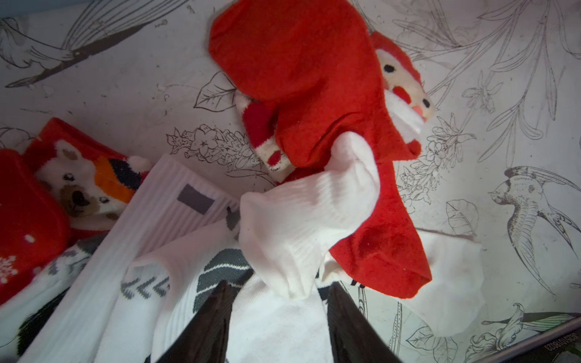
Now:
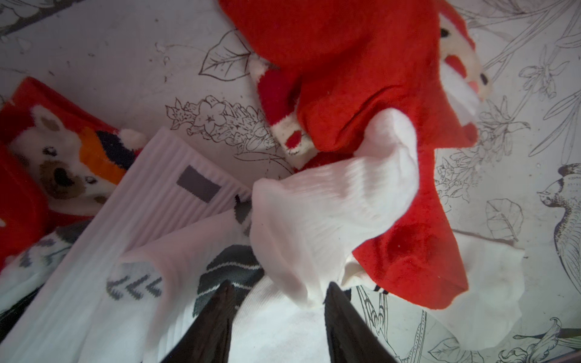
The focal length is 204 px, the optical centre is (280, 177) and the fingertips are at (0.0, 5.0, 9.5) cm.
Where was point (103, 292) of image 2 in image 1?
[117, 292]
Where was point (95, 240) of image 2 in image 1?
[110, 249]
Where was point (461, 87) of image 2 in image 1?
[407, 111]
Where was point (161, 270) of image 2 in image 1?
[167, 271]
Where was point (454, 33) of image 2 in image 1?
[398, 68]
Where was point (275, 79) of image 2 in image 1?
[256, 110]
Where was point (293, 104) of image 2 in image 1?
[273, 129]
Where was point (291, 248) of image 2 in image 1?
[275, 249]
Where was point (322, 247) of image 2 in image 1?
[301, 247]
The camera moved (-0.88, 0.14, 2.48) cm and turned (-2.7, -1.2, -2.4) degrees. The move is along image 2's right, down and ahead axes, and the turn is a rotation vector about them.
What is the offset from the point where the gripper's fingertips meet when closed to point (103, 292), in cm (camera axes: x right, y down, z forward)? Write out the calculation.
Same point in image 1: (117, 292)
Lens distortion: small
With the camera's turn undone = (117, 292) rotated by (2.7, 1.2, 2.4) degrees = (123, 271)
Parallax in y = 271 - 292 = -21 px
Pixels from centre = 271 - 177 = 94 px
Depth = (focal length · move down - pixels from centre · move ahead) / parallax = (204 · 0.14 - 94 · 2.48) / (-21) = (28.56 - 233.12) / (-21) = -204.56 / (-21) = 9.7 cm
Right of the camera ≈ -8.4 cm
Down from the camera ≈ 5.1 cm
Offset = (right, down, depth) - fingertips = (-8.4, 5.1, 9.7) - (0.0, 5.0, 9.5) = (-8.4, 0.1, 0.2) cm
Would the fingertips close on that exact spot? no
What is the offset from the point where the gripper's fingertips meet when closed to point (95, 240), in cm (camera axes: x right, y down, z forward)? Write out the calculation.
Same point in image 1: (110, 249)
Lens distortion: small
With the camera's turn undone = (110, 249) rotated by (2.7, 1.2, 2.4) degrees = (117, 230)
Parallax in x = 117 - 95 = 22 px
Pixels from centre = 117 - 280 = -163 px
Depth = (focal length · move right - pixels from centre · move ahead) / parallax = (204 · (-0.88) - (-163) · 2.48) / 22 = (-179.52 - (-404.24)) / 22 = 224.72 / 22 = 10.2 cm
Right of the camera ≈ -9.3 cm
Down from the camera ≈ 3.0 cm
Offset = (right, down, depth) - fingertips = (-9.3, 3.0, 10.2) - (0.0, 5.0, 9.5) = (-9.3, -2.0, 0.7) cm
Would the fingertips close on that exact spot? no
